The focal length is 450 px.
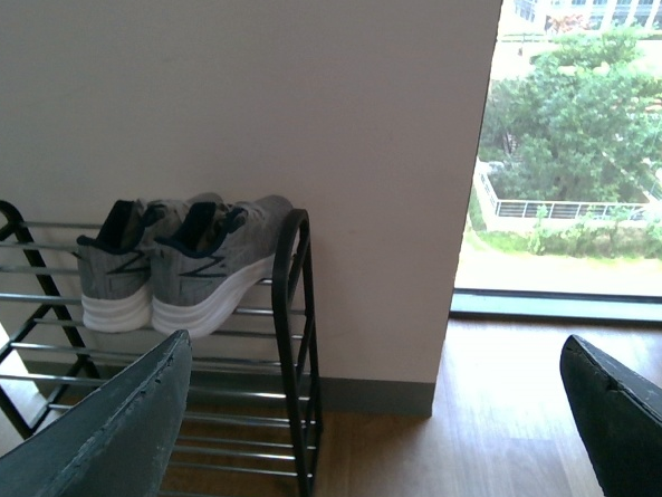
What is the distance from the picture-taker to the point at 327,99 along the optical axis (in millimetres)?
526

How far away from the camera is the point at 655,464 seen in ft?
0.237

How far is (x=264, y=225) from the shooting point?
0.505 meters

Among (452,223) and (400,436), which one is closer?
(452,223)

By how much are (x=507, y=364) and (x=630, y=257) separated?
43.0cm

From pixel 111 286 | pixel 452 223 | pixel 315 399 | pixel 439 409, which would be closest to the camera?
pixel 111 286

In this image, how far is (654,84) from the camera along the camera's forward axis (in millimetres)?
848

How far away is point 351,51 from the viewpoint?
0.496m

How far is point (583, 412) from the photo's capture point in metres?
0.090

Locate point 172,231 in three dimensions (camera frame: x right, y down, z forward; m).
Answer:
(-0.175, -0.019, 0.496)

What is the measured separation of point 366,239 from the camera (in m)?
0.615

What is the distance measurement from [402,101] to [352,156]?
3.56 inches

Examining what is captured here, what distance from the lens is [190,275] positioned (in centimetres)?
43.4

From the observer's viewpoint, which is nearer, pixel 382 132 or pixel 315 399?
pixel 382 132

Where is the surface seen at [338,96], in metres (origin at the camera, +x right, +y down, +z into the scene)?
(0.010, -0.179, 0.523)

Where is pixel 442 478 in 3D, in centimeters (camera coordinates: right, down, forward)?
(21.1, 43.5, 83.1)

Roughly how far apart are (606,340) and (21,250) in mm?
1334

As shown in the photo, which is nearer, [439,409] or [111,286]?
[111,286]

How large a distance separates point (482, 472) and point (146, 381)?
918 mm

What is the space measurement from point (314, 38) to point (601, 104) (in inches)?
27.23

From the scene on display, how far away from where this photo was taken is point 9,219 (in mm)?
605

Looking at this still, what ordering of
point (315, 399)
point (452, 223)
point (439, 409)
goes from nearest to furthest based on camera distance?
point (452, 223)
point (315, 399)
point (439, 409)

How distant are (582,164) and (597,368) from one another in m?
1.042
